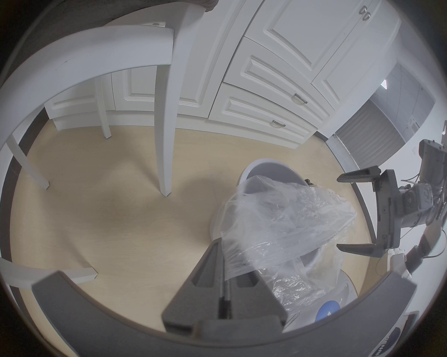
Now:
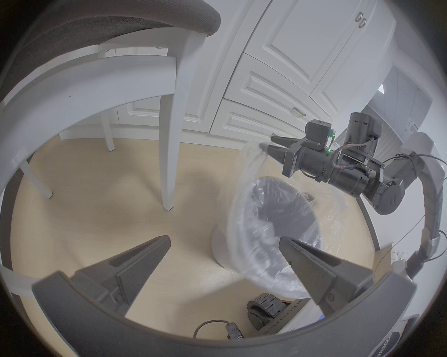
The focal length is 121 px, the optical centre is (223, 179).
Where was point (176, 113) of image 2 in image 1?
[173, 86]
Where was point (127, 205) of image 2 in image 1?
[123, 191]
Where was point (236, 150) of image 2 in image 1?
[236, 137]
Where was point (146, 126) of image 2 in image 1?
[143, 111]
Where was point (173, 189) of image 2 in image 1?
[170, 172]
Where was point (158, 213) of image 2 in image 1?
[155, 199]
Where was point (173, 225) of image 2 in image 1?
[170, 211]
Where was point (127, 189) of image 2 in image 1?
[123, 175]
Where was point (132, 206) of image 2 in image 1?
[128, 193]
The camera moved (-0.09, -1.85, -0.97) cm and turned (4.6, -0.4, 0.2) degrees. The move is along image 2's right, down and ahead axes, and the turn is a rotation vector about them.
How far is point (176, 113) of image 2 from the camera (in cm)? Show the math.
In image 1: (173, 86)
Lens distortion: too large to triangulate
Estimated depth: about 13.4 cm
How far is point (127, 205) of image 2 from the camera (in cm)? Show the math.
In image 1: (123, 191)
Lens distortion: too large to triangulate
Estimated depth: about 31.7 cm
